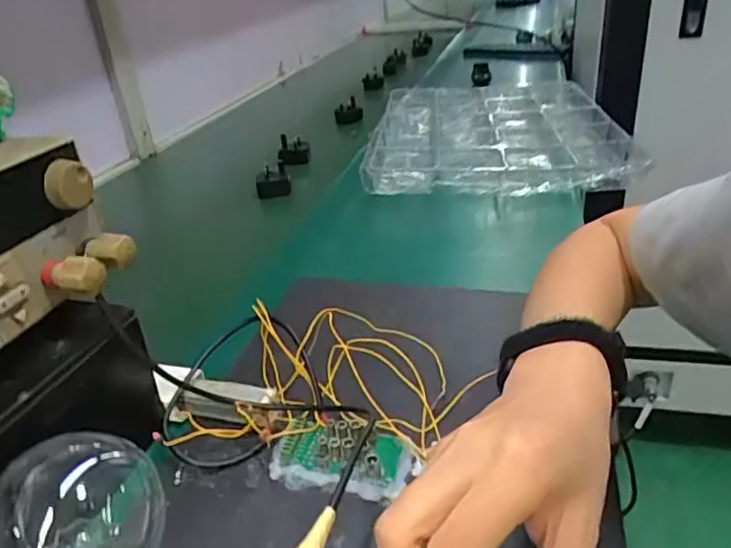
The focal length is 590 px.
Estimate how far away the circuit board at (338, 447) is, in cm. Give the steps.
Edge pixels: (272, 453), (402, 448)
Real size ≈ 8.7 cm
Apparent size = √((402 - 272)² + (453 - 448)²) = 130 px
Depth = focal length · real size / apparent size = 590 · 8.7 / 130 = 39.5 cm
